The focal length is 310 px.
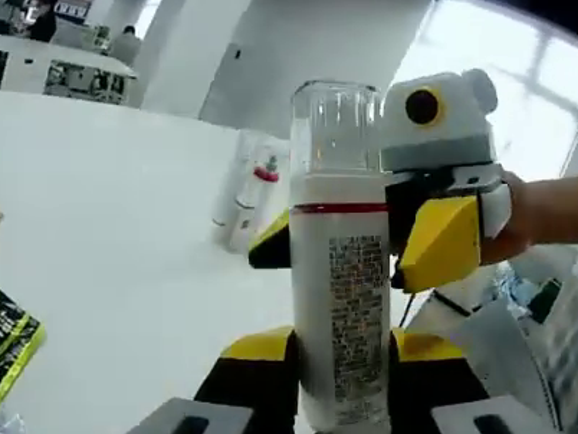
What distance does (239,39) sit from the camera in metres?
3.309

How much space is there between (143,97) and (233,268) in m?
2.683

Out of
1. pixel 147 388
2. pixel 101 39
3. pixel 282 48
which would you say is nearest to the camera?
pixel 147 388

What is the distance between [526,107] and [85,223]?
2.876 meters

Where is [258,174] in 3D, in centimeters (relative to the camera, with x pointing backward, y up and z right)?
(-47.7, 6.6, -5.0)

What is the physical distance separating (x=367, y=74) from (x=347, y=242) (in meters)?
2.914

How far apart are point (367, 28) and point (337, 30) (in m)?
0.329

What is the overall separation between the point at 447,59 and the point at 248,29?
241.5 cm

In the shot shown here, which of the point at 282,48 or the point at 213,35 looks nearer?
the point at 213,35

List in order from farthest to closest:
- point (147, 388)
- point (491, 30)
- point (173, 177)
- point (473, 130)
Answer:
1. point (491, 30)
2. point (173, 177)
3. point (147, 388)
4. point (473, 130)

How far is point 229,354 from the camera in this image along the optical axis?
9.1 cm

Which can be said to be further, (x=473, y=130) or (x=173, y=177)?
(x=173, y=177)

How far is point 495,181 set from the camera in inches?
4.59

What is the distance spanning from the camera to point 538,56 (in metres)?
1.706

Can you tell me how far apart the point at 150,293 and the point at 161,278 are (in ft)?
0.112

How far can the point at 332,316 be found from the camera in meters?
0.094

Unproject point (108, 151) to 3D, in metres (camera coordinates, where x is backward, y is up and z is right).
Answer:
(-0.603, 0.137, -0.424)

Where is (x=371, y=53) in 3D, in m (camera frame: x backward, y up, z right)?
(-2.526, 1.560, 0.752)

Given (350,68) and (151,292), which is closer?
(151,292)

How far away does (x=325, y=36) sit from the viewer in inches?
108.31

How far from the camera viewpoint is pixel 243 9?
251.6 cm

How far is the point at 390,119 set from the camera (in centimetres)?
18.3

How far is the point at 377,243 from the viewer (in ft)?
0.316
